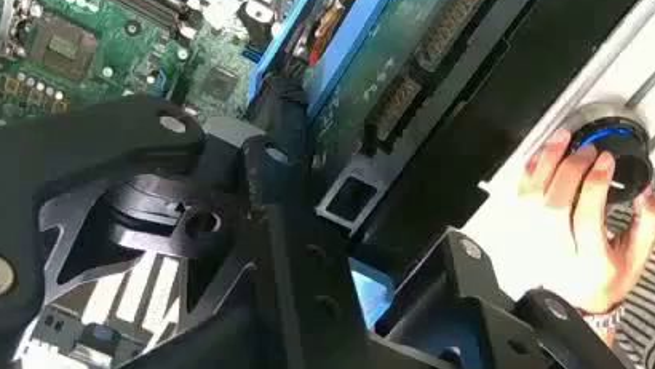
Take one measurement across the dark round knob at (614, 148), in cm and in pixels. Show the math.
Actual size ≈ 6.0 cm
Opposite edges: (593, 121), (644, 187)
Apparent size = √((644 − 593)² + (187 − 121)²) = 83 px
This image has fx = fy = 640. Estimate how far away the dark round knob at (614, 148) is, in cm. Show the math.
Distance from the camera = focal length × actual size ÷ apparent size = 640 × 6.0 ÷ 83 = 46.3 cm
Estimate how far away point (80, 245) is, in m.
0.10
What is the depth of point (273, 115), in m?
0.14
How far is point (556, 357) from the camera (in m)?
0.11
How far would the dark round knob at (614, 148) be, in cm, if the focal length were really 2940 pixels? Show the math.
Distance from the camera = focal length × actual size ÷ apparent size = 2940 × 6.0 ÷ 83 = 212.5 cm
